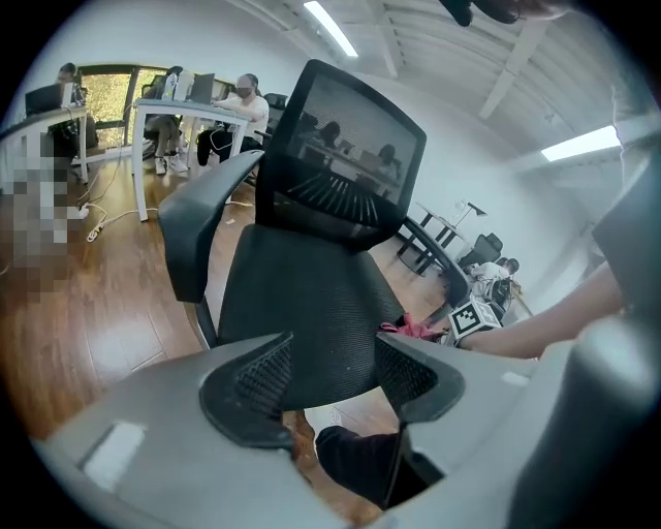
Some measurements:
1. How far does the seat @ (x=300, y=299) sit from the backrest @ (x=336, y=145)?
A) 26.0 cm
B) 40.5 cm
B
2. Which is further off, the seat @ (x=300, y=299) or the cloth @ (x=411, y=329)?
A) the seat
B) the cloth
B
3. which is nearer, the spot at pixel (x=215, y=266) or the backrest @ (x=336, y=145)
A) the spot at pixel (x=215, y=266)
B) the backrest @ (x=336, y=145)
B
4. Depth reading at the spot at pixel (x=311, y=382)?
A) 20.9 cm
B) 2.4 cm
C) 5.0 cm
D) 10.2 cm
A
5. Let me know the depth of the spot at pixel (x=229, y=221).
A) 104.4 cm
B) 68.9 cm
C) 45.5 cm
D) 158.1 cm
A
6. So which is further, the spot at pixel (x=405, y=265) or the spot at pixel (x=246, y=141)?
A) the spot at pixel (x=405, y=265)
B) the spot at pixel (x=246, y=141)
A
7. Say the depth of the spot at pixel (x=291, y=118).
A) 29.2 cm
B) 47.1 cm
A
8. What distance separates the spot at pixel (x=394, y=173) from the camera?
A) 5.7 cm
B) 11.3 cm
C) 22.6 cm
D) 45.3 cm
D
